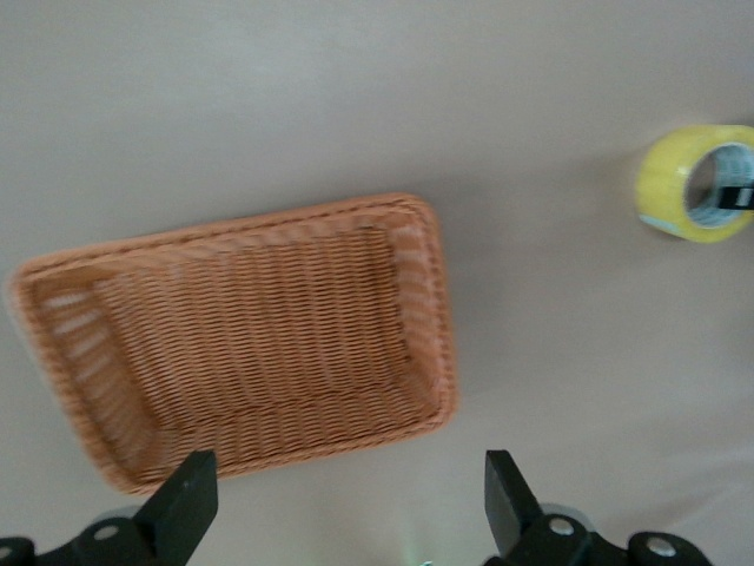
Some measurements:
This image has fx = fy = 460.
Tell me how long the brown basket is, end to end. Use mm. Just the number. 344
